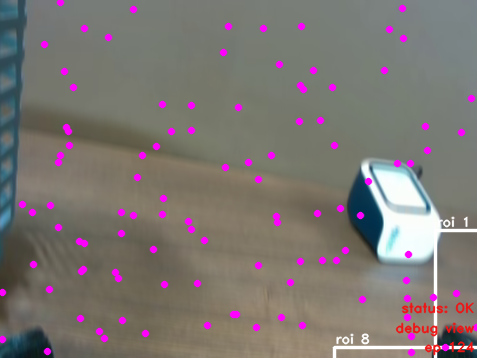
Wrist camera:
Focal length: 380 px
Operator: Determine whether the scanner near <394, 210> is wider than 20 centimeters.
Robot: no
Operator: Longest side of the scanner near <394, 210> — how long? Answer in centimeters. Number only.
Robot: 14.7
